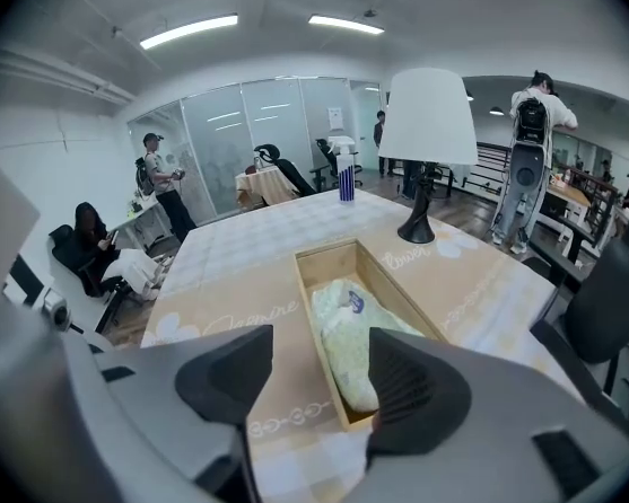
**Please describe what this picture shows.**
A wide-angle view past a gripper's two dark jaws shows a table with a patterned cloth, holding a wooden box with a pale green wrapped item inside and a lamp, in a room with several people.

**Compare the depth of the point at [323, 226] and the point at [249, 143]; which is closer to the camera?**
the point at [323, 226]

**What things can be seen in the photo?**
There is a gripper, a table with a patterned cloth, an open wooden box with a pale wrapped item, a lamp with a white shade, a blue-and-white striped cylinder, office chairs, glass panels and several people.

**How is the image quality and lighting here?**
The room is brightly lit by ceiling lights, but the picture is a bit soft, with strong fisheye distortion and dark corners.

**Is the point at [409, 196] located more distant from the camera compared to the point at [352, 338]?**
yes

